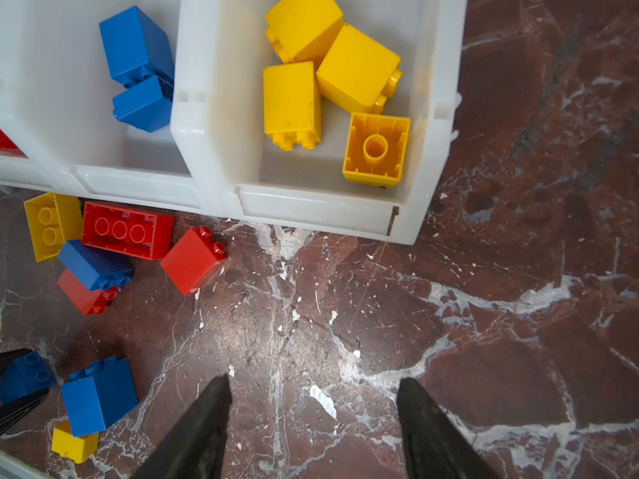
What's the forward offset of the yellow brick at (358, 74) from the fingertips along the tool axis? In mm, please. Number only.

125

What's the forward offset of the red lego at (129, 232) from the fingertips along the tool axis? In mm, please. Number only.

132

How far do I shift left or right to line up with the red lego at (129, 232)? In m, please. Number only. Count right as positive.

-0.134

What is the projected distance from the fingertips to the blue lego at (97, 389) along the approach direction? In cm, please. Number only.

8.0

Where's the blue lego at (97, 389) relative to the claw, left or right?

left

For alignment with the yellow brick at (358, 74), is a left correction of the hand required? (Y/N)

N

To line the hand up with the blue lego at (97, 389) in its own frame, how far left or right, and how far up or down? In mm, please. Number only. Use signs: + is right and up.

[-157, -112]

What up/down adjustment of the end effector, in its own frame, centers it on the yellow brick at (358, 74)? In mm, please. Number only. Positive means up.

86

